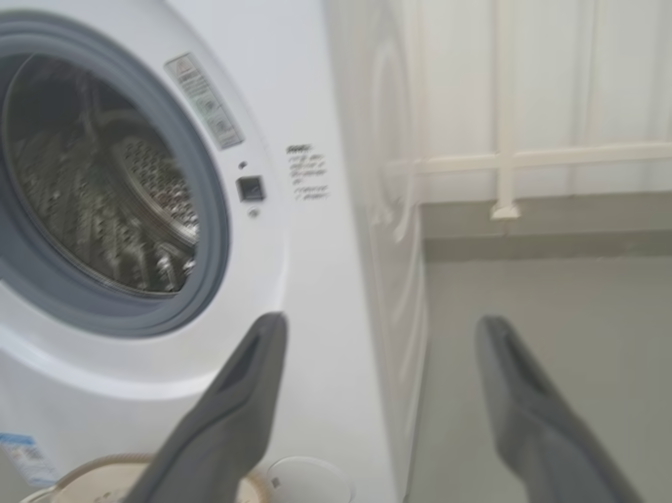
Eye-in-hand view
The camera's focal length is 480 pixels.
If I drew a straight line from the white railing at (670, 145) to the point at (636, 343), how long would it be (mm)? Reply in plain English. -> From the white railing at (670, 145) to the point at (636, 343) it is 532 millimetres.
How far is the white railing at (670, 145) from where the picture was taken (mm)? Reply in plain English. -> The camera is separated from the white railing at (670, 145) by 1063 millimetres.
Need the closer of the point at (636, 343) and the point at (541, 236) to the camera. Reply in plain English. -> Of the point at (636, 343) and the point at (541, 236), the camera is closer to the point at (636, 343).
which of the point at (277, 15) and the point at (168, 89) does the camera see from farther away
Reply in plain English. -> Of the point at (277, 15) and the point at (168, 89), the more remote from the camera is the point at (168, 89).
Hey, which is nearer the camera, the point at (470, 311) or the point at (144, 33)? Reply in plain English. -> Of the point at (470, 311) and the point at (144, 33), nearest the camera position is the point at (144, 33).
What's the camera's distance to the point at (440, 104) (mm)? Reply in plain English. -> The depth of the point at (440, 104) is 1164 millimetres.
